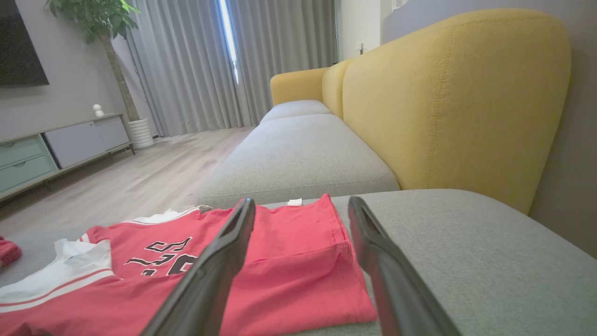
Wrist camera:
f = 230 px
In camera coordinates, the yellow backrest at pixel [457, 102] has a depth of 17.7 inches.
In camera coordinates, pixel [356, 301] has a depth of 8.0 inches.
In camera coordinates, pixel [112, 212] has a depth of 53.1 inches.
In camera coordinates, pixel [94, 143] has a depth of 85.2 inches.
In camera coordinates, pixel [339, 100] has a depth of 60.4 inches.
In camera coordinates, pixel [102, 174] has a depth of 83.1 inches.
